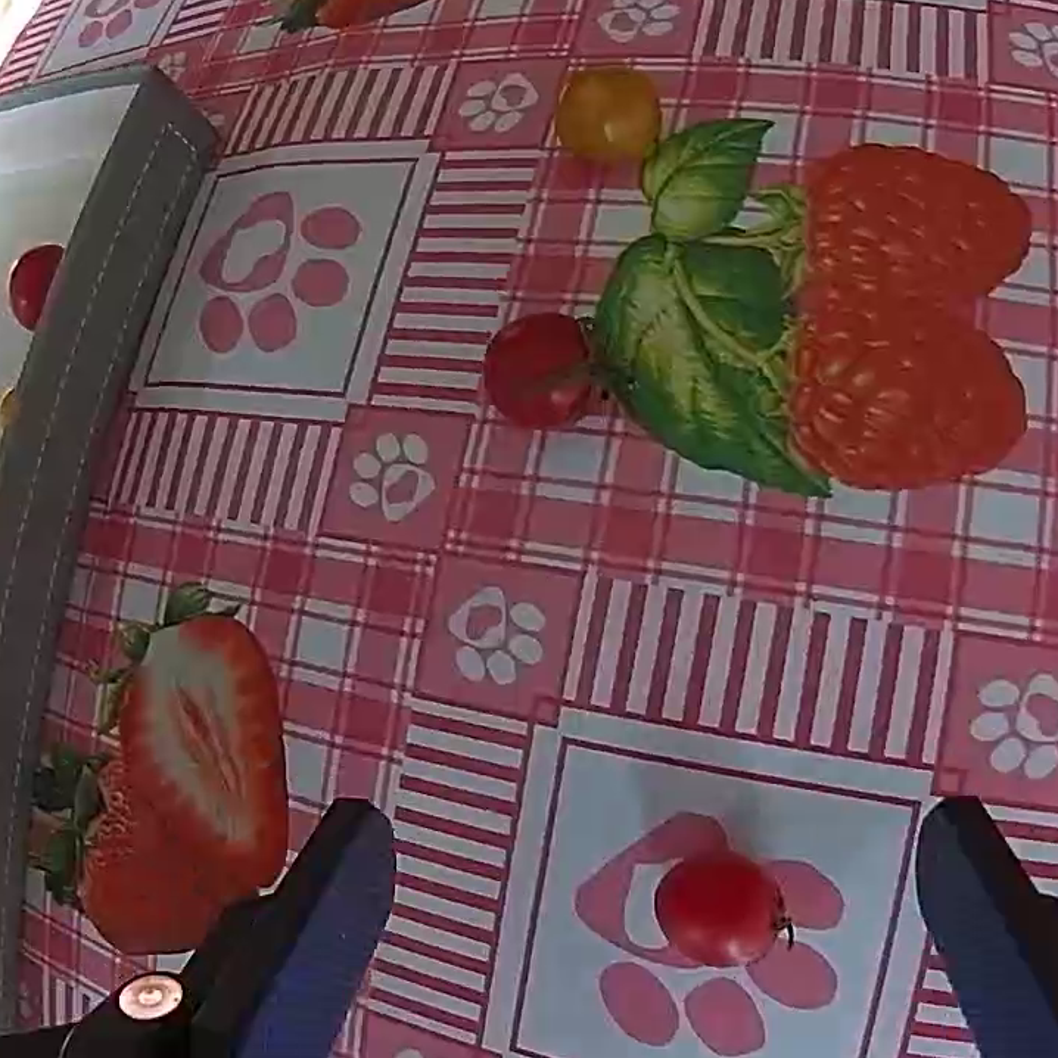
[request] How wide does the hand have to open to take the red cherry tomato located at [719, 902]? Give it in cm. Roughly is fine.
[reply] 2 centimeters
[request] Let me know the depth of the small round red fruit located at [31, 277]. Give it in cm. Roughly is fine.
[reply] 19 centimeters
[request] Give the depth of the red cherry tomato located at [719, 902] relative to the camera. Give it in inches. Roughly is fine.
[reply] 5 inches
